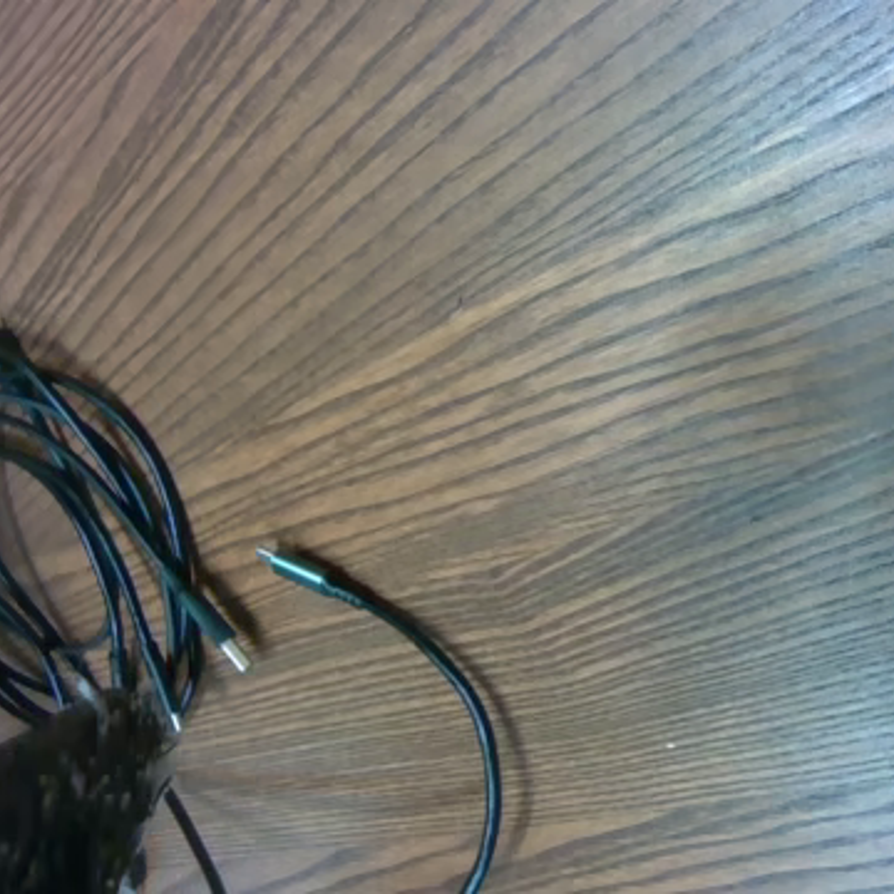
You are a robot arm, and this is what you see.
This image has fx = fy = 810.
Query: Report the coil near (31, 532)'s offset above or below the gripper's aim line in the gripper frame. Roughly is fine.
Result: Shift 11 centimetres down.
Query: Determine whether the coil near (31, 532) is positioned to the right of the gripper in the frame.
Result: No.
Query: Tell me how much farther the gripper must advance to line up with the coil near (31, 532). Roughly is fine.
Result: Roughly 23 centimetres ahead of the tips.
